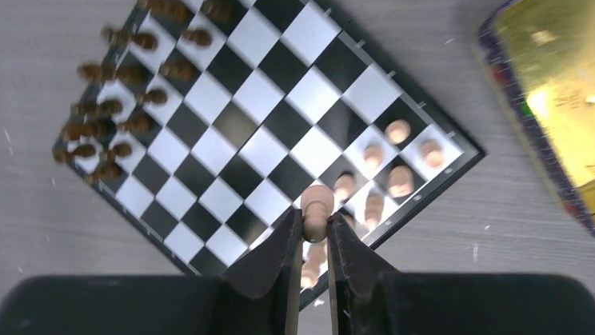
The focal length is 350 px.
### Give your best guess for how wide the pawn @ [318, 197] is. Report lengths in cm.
In reality, the pawn @ [318, 197] is 1.1 centimeters wide.

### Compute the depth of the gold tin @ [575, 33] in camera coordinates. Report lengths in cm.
From where the picture was taken, the gold tin @ [575, 33] is about 23.5 centimeters away.

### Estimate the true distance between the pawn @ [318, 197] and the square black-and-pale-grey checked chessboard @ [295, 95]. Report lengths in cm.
Measured point to point, the pawn @ [318, 197] and the square black-and-pale-grey checked chessboard @ [295, 95] are 14.5 centimeters apart.

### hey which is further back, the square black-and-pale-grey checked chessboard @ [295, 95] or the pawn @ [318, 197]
For the square black-and-pale-grey checked chessboard @ [295, 95] versus the pawn @ [318, 197], the deeper object is the square black-and-pale-grey checked chessboard.

